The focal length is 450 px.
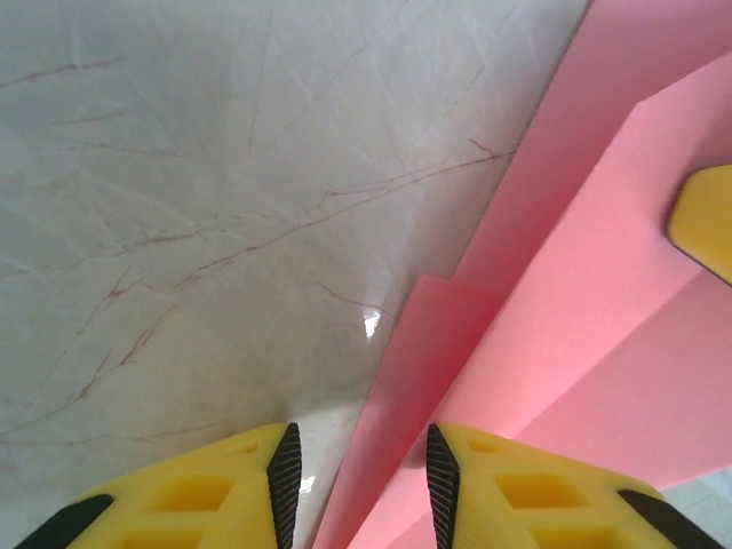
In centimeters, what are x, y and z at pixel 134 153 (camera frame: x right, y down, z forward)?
(-3.3, -1.8, 6.6)

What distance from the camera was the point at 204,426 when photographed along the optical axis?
0.086 m

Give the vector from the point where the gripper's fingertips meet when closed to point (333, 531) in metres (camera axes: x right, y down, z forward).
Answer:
(-0.007, 0.026, 0.014)

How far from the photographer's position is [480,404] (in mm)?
97

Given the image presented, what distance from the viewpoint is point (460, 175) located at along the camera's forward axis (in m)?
0.093

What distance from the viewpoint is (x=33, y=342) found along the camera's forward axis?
0.069 m

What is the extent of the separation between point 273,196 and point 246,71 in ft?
0.065

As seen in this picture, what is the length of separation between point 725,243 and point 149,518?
104 millimetres

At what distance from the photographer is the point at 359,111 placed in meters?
0.079

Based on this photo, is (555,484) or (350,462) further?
(350,462)

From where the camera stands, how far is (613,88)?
8.2cm

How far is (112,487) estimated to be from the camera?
6.5 centimetres

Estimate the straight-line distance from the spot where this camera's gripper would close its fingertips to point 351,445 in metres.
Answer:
0.011

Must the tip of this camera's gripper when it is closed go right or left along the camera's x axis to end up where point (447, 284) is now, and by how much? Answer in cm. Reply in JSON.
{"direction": "right", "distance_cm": 1.8}

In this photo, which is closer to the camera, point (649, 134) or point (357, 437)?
point (649, 134)

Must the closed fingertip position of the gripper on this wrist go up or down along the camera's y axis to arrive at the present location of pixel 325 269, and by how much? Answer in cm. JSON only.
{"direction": "up", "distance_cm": 3.6}

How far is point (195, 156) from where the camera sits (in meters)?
0.070

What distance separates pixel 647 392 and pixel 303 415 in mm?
93

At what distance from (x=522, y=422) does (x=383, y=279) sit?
0.169 feet

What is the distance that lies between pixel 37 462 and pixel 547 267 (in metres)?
0.097

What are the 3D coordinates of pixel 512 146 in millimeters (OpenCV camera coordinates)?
(33, -28, 96)

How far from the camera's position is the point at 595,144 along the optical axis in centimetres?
8.1

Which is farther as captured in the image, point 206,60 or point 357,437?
point 357,437

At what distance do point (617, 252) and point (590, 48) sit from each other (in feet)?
0.135

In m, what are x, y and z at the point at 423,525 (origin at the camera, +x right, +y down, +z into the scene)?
(0.016, 0.063, 0.113)
